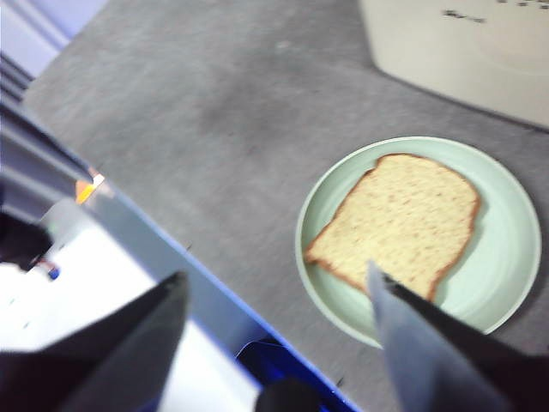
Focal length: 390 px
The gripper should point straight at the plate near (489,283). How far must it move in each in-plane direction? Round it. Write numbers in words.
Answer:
right by seventeen centimetres; down by ten centimetres
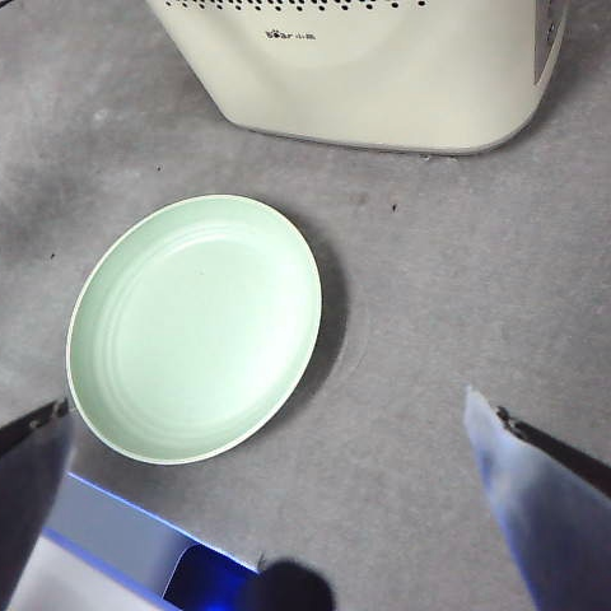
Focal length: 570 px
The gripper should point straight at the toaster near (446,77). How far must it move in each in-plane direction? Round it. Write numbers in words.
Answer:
right by ten centimetres; up by seven centimetres
